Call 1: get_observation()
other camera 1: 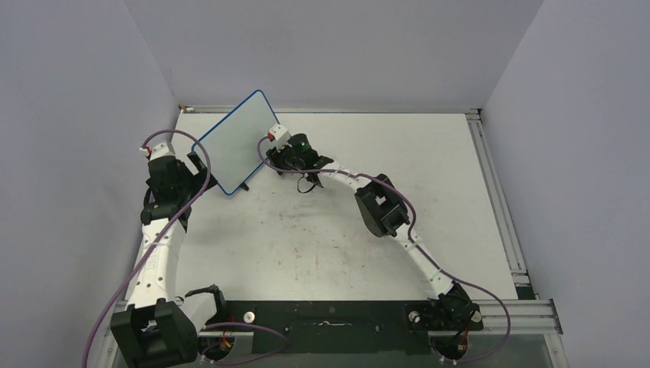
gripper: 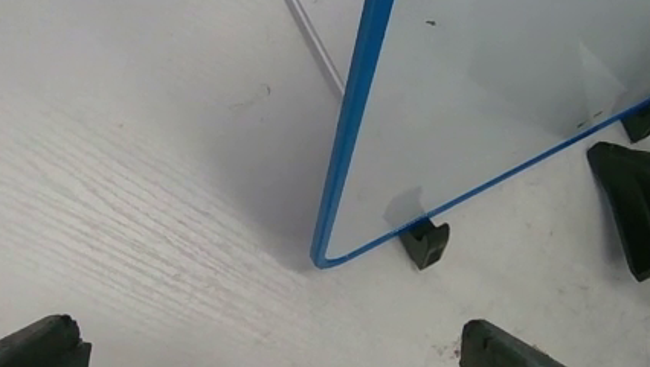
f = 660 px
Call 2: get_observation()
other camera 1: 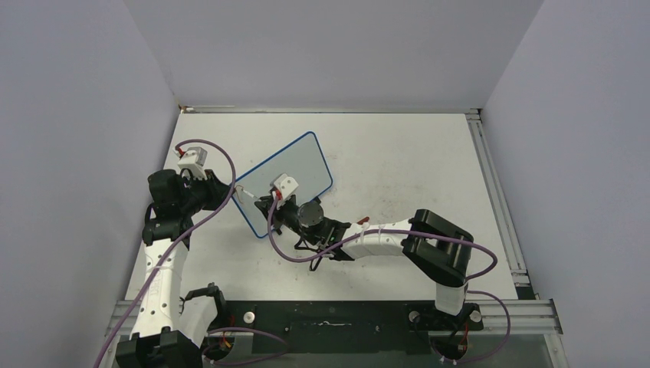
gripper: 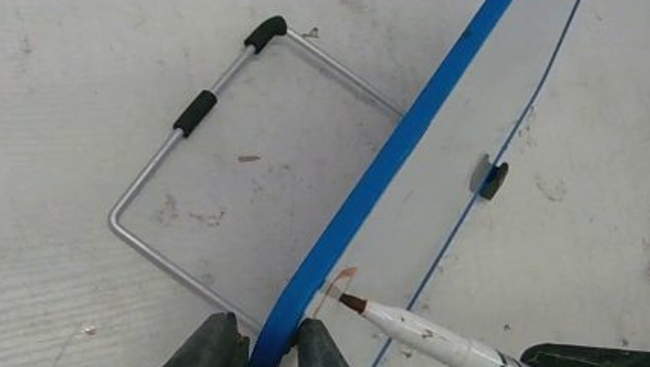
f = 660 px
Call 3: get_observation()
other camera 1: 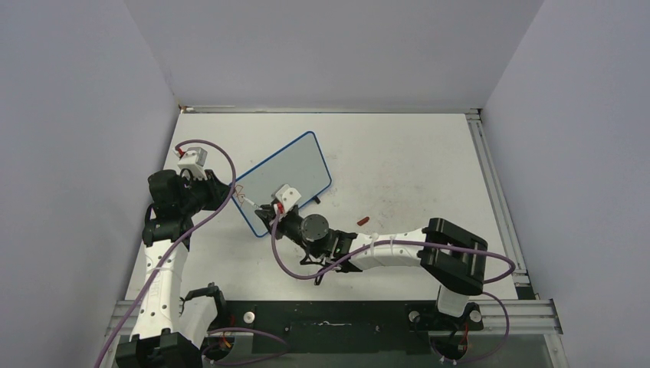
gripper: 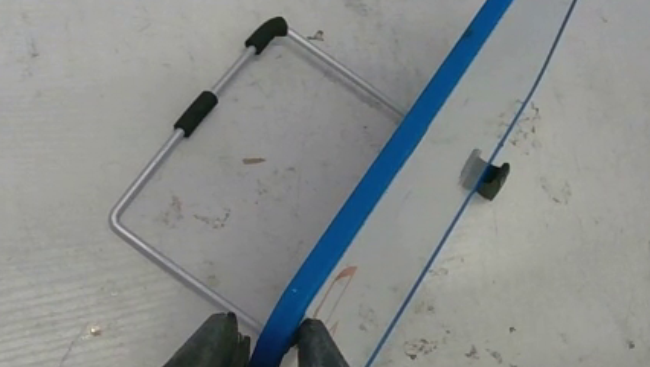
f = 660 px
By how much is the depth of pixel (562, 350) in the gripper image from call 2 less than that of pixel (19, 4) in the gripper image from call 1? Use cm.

12.5 cm

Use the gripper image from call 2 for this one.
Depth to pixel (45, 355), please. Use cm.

29.1 cm

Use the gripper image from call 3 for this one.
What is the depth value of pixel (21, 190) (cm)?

31.1 cm

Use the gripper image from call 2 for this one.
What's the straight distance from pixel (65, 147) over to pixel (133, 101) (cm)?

4.4 cm

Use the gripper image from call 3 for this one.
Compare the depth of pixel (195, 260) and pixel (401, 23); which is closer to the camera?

Pixel (195, 260)

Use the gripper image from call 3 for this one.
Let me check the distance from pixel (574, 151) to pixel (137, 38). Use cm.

29.5 cm

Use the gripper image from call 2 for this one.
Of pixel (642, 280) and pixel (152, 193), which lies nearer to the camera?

Pixel (152, 193)

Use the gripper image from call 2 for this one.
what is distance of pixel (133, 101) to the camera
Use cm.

34.7 cm

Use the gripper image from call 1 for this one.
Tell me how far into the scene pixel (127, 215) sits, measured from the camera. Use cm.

30.1 cm

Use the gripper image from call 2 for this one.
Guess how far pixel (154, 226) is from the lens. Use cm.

33.1 cm

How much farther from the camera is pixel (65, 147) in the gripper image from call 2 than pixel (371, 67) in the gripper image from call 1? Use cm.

13.6 cm

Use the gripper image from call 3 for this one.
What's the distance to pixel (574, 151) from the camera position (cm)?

46.2 cm

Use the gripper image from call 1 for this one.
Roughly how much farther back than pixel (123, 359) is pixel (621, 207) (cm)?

8.4 cm

